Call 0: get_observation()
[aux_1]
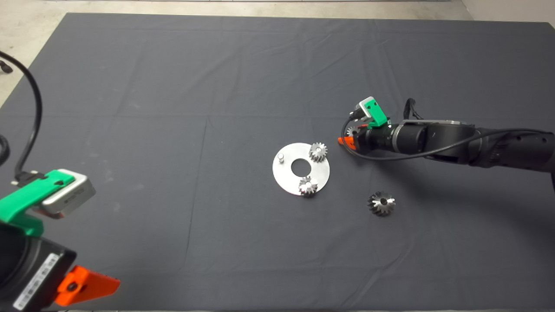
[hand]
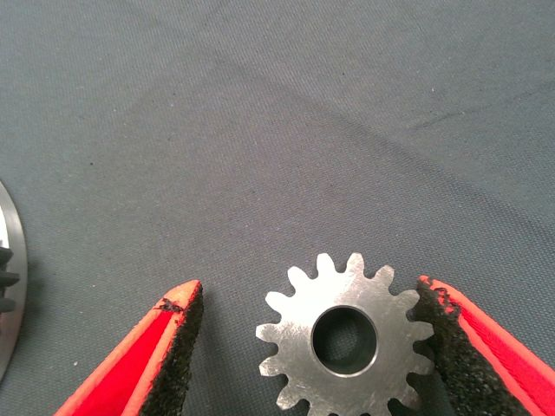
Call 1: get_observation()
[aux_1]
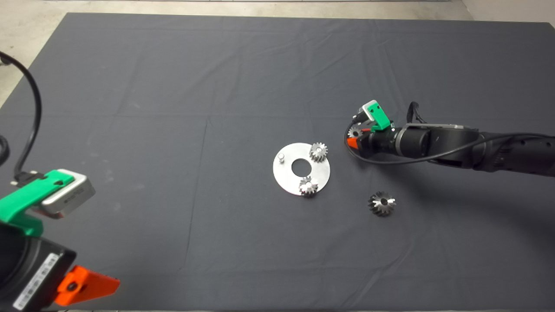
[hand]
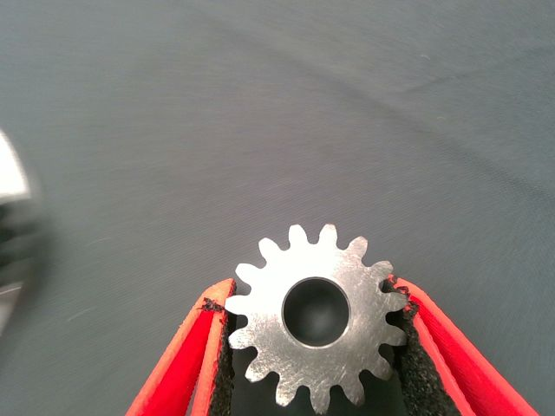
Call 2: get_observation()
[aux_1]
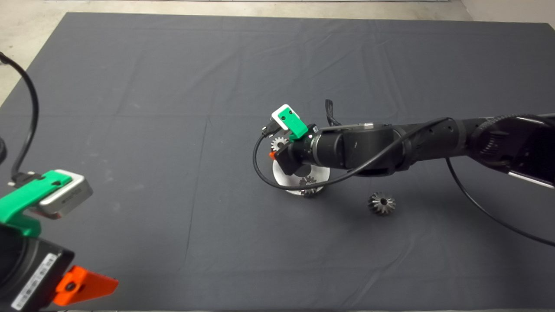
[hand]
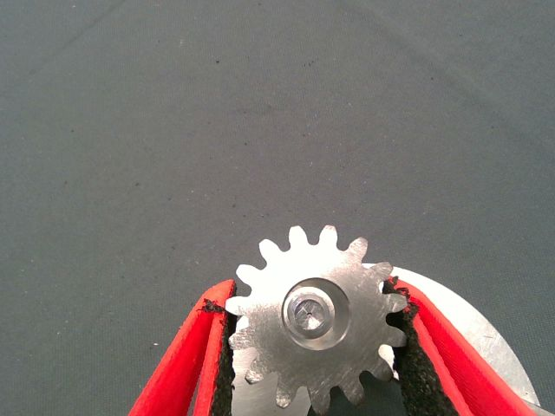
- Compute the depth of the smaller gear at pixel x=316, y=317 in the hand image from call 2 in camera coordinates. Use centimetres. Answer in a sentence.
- The range from the camera to the smaller gear at pixel x=316, y=317 in the hand image from call 2 is 8 cm.
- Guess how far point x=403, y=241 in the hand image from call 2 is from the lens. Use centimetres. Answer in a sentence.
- The distance from the camera to point x=403, y=241 in the hand image from call 2 is 16 cm.
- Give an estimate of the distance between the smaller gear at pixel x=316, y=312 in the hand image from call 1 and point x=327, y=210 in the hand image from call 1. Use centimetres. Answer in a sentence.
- A straight line from the smaller gear at pixel x=316, y=312 in the hand image from call 1 to point x=327, y=210 in the hand image from call 1 would be 5 cm long.
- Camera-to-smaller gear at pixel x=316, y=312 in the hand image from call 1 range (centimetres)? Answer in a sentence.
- The depth of the smaller gear at pixel x=316, y=312 in the hand image from call 1 is 8 cm.
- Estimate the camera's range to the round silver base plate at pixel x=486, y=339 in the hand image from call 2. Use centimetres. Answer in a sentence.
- The distance between the camera and the round silver base plate at pixel x=486, y=339 in the hand image from call 2 comes out to 14 cm.
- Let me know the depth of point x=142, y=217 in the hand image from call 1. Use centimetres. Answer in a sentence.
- The distance from the camera to point x=142, y=217 in the hand image from call 1 is 12 cm.
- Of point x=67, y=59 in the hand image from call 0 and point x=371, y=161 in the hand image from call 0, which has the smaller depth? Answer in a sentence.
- Of point x=67, y=59 in the hand image from call 0 and point x=371, y=161 in the hand image from call 0, the shallower in depth is point x=371, y=161 in the hand image from call 0.
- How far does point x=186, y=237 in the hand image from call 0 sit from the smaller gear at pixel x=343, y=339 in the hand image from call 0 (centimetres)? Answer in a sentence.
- Measured point to point, the smaller gear at pixel x=343, y=339 in the hand image from call 0 and point x=186, y=237 in the hand image from call 0 are 6 cm apart.
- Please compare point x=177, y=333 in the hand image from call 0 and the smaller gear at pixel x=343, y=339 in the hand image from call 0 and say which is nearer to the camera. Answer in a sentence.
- Of point x=177, y=333 in the hand image from call 0 and the smaller gear at pixel x=343, y=339 in the hand image from call 0, the one in front from the camera's view is point x=177, y=333 in the hand image from call 0.
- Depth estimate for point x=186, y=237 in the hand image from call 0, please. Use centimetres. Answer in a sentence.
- Point x=186, y=237 in the hand image from call 0 sits 11 cm from the camera.
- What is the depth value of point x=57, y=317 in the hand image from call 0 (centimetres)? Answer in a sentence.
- From the lens, point x=57, y=317 in the hand image from call 0 is about 11 cm away.
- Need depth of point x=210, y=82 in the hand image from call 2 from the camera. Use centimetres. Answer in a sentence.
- The z-distance from the camera to point x=210, y=82 in the hand image from call 2 is 18 cm.
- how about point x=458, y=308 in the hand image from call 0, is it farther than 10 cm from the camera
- No.
